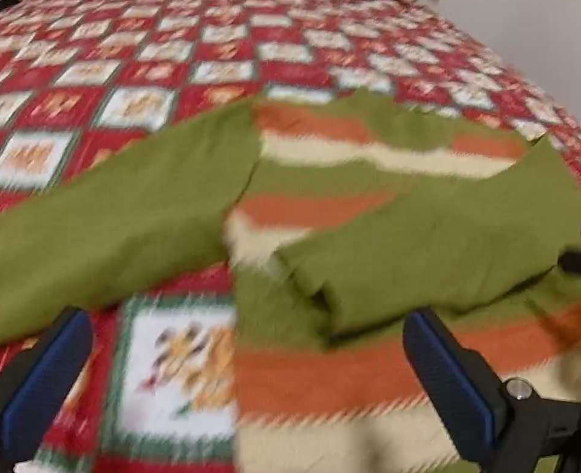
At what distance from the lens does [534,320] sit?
0.214m

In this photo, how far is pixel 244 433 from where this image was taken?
152 mm

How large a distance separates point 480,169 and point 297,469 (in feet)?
1.116

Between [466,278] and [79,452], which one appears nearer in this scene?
[79,452]

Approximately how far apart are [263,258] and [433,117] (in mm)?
300

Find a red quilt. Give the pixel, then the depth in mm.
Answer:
(147,56), 474 mm

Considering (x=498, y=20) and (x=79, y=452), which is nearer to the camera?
(x=79, y=452)

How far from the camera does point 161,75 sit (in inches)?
16.78

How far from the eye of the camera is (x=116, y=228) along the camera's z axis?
0.228m

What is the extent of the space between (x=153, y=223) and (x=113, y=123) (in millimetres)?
174

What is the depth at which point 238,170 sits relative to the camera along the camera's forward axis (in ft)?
0.968

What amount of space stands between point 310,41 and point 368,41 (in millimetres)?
143

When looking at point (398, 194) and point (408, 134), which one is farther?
point (408, 134)

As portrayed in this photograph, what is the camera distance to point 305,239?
22.3 cm

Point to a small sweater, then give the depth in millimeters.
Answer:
[377,372], 181 millimeters

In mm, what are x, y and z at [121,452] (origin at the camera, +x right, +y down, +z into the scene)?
(-76, 106, 143)

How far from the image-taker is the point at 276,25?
635 millimetres

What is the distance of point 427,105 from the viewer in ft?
1.487

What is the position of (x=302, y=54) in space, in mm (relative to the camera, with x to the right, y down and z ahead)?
(24, -281, 530)
